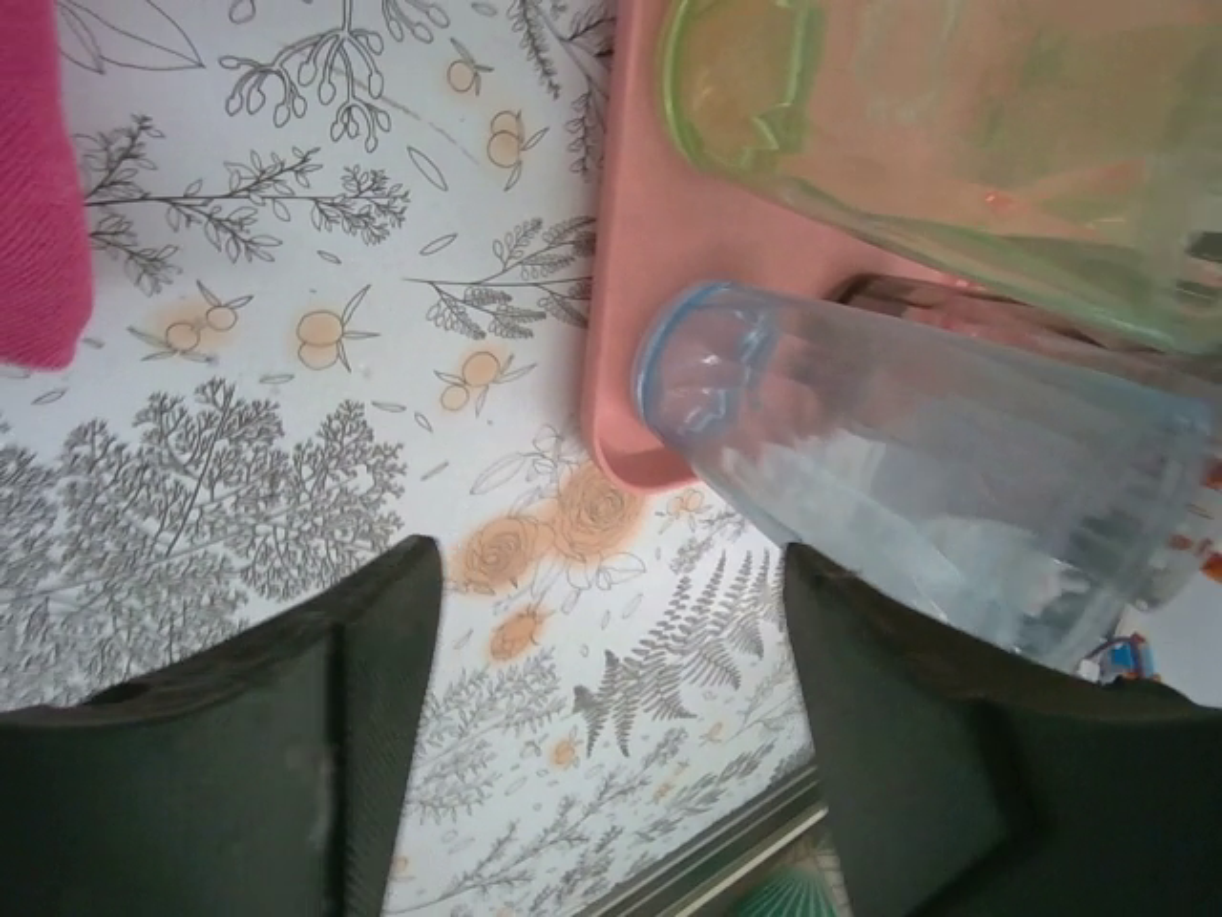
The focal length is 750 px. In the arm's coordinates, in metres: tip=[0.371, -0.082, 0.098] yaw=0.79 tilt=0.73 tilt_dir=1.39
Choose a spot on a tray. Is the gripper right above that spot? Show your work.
Tray: pixel (627, 287)
Where the gripper would land: (430, 410)
Offset right in the image ≈ 0.065 m
Offset up in the image ≈ 0.027 m
Image right, in the arm's axes = (cos(yaw), sin(yaw)) = (cos(0.79), sin(0.79)) = (0.704, 0.710)
Image up, in the arm's axes = (-sin(yaw), cos(yaw)) = (-0.710, 0.704)
Move = offset right * image right + offset up * image up = 0.065 * (0.704, 0.710) + 0.027 * (-0.710, 0.704) = (0.027, 0.065) m
Target = tip + move = (0.371, -0.082) + (0.027, 0.065) = (0.398, -0.017) m
Distance to move = sqrt(0.027^2 + 0.065^2) = 0.070 m
Lined up (within 0.02 m)? 0.070 >= 0.02, so no
